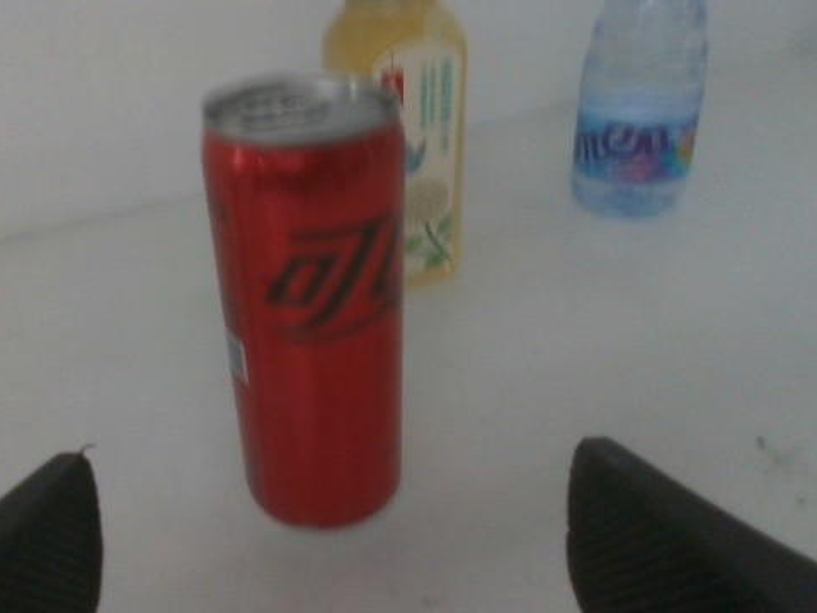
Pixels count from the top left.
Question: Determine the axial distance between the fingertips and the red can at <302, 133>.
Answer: 9.2 centimetres

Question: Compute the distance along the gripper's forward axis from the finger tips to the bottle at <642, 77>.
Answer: 32.2 centimetres

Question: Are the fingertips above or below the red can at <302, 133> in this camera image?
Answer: Below

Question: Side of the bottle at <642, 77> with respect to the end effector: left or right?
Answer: Right

